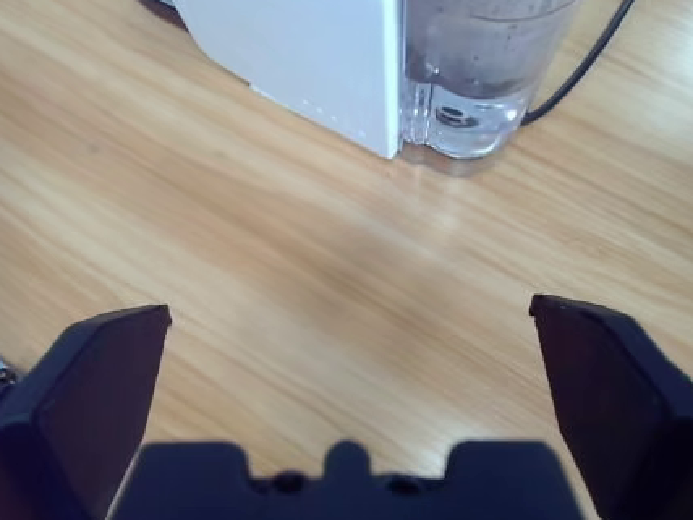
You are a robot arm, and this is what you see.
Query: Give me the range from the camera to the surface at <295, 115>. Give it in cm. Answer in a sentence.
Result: From where the picture was taken, the surface at <295, 115> is about 38.0cm away.
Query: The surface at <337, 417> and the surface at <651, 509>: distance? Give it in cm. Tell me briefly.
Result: Straight-line distance, the surface at <337, 417> to the surface at <651, 509>: 25.1cm.
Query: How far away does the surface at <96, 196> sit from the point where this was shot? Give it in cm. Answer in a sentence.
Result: The surface at <96, 196> appears at a camera distance of 37.8cm.
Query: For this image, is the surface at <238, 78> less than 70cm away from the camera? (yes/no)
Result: yes
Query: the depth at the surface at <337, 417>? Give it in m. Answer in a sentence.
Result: The range from the camera to the surface at <337, 417> is 0.310m.
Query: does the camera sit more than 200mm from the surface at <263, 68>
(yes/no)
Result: yes
